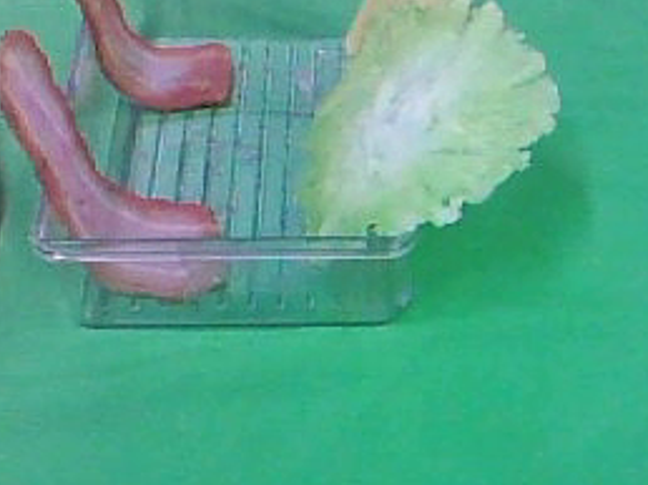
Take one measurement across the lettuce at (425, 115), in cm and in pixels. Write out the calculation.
Real size ≈ 10.4 cm
Edge pixels: (307, 222), (518, 33)
Size in pixels = √((518 - 307)² + (222 - 33)²) = 283 px
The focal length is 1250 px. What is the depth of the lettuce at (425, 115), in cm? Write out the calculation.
Depth = focal length × real size / size in pixels = 1250 × 10.4 / 283 = 45.9 cm
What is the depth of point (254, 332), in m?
0.457
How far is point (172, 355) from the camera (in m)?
0.451
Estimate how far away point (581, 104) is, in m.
0.538
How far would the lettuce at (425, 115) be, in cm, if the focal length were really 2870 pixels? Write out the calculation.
Depth = focal length × real size / size in pixels = 2870 × 10.4 / 283 = 105.5 cm
